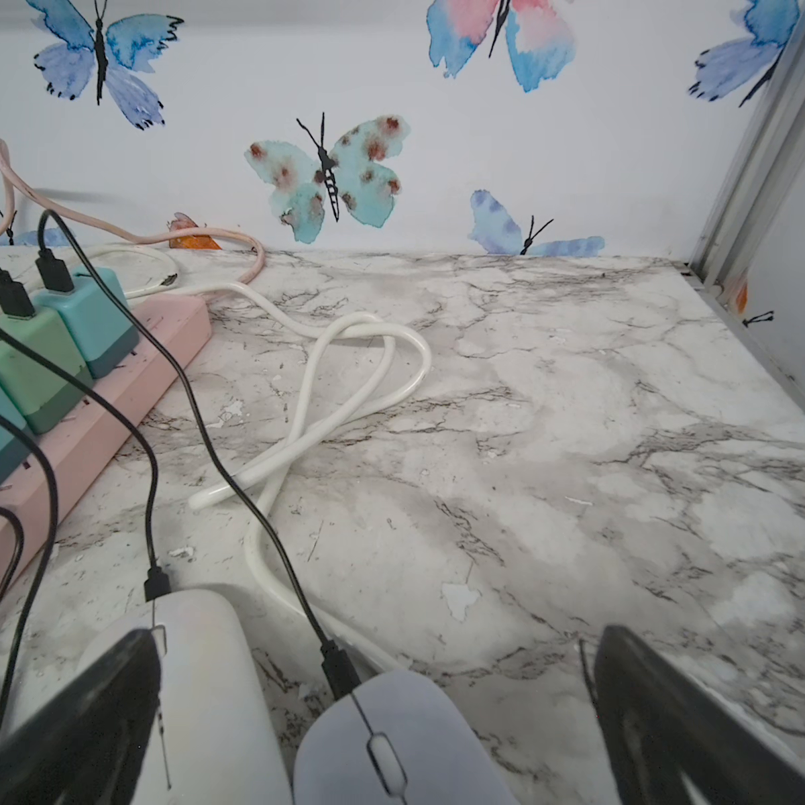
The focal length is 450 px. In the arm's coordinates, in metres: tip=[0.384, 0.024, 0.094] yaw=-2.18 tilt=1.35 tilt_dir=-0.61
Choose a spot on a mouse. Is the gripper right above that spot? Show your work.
Mouse: at (404, 748)
Spot straight below the gripper: (367, 746)
Gap right in the picture ≈ 0.011 m
Gap up in the picture ≈ -0.001 m
Picture right, in the arm's axes = (cos(yaw), sin(yaw)) = (cos(-2.18), sin(-2.18)) = (-0.572, -0.820)
Picture up, in the arm's axes = (-sin(yaw), cos(yaw)) = (0.820, -0.572)
Move = gap right × picture right + gap up × picture up = 0.011 × (-0.572, -0.820) + (-0.001) × (0.820, -0.572) = (-0.007, -0.008) m
New position = tip + move = (0.384, 0.024) + (-0.007, -0.008) = (0.377, 0.016) m
Distance to move = √((-0.007)² + (-0.008)²) = 0.011 m
Lined up (within 0.02 m)? 0.011 < 0.02, so yes
